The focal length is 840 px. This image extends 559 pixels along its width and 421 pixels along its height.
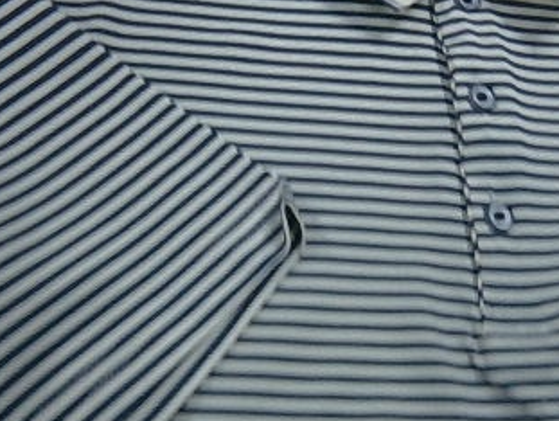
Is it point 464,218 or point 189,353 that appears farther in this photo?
point 464,218

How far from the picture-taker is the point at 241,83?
12.45 inches

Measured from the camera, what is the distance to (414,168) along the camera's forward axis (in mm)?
315

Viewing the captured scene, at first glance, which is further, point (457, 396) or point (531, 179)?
point (531, 179)

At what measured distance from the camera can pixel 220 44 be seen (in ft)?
1.056

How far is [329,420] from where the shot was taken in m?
0.273

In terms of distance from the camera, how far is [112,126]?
300 millimetres

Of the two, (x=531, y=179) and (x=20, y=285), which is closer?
(x=20, y=285)

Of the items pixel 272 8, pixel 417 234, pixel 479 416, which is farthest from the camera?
pixel 272 8

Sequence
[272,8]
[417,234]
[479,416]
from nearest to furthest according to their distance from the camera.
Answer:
[479,416] → [417,234] → [272,8]

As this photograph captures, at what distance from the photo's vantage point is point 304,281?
0.292m

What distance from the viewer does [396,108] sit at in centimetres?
32.3

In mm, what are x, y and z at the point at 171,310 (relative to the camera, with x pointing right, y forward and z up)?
(-36, 279, -33)

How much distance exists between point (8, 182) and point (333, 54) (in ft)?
0.432

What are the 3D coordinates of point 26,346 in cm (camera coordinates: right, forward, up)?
(-7.9, 26.3, -4.3)

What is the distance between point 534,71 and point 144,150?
16.3 cm

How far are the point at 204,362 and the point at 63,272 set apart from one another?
2.15 inches

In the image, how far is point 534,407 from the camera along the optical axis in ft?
0.938

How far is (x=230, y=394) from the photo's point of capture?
272 millimetres

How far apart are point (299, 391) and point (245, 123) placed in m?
0.100

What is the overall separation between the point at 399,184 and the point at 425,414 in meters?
0.085

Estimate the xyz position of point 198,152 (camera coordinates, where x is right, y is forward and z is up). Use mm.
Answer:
(-29, 302, 21)

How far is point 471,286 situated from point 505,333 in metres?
0.020
